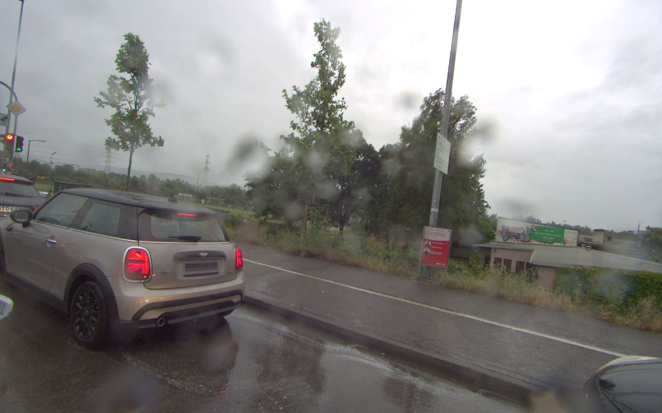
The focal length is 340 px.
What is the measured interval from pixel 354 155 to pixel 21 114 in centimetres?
1949

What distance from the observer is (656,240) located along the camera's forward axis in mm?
70298

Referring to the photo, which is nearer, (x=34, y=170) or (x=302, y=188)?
(x=34, y=170)

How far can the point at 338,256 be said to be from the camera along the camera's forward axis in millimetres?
9202

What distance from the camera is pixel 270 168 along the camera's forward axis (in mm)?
48262

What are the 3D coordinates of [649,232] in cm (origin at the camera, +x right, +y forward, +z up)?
(6751, 7251, -336)

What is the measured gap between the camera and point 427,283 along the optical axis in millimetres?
7847

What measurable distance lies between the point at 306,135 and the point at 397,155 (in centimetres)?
2464

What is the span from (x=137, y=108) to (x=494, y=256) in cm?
3358

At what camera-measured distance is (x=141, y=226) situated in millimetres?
3355

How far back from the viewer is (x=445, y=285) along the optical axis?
7.62 metres

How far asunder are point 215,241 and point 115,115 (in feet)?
55.1

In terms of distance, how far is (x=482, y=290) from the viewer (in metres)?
7.50

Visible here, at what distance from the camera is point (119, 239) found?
384 cm

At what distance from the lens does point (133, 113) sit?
17.5 meters

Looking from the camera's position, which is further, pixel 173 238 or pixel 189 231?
pixel 189 231

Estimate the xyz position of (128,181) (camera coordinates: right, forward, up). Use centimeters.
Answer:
(-1028, 1714, 166)

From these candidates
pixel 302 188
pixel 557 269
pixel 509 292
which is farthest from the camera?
pixel 302 188

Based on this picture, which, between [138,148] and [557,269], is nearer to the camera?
[557,269]

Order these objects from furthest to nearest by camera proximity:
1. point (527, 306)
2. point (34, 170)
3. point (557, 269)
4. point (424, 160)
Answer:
1. point (424, 160)
2. point (34, 170)
3. point (557, 269)
4. point (527, 306)

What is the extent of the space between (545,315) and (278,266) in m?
5.44

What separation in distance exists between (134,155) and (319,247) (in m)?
12.9

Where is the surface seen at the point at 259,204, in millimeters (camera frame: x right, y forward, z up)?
(-8953, 41590, 1335)
